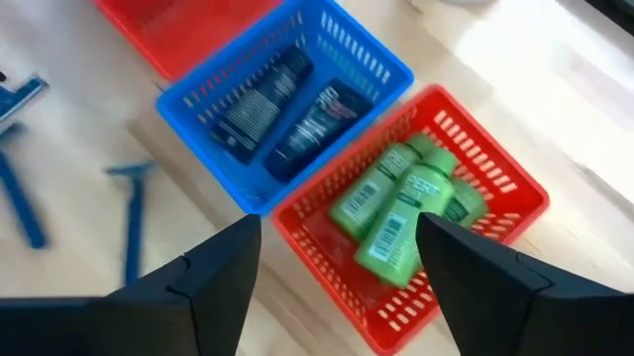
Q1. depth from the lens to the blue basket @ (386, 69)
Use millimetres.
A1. 241 mm.

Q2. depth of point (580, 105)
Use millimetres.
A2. 287 mm.

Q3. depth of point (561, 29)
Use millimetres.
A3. 307 mm.

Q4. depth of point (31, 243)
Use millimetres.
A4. 249 mm.

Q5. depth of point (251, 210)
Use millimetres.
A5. 205 mm.

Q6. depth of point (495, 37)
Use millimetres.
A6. 304 mm.

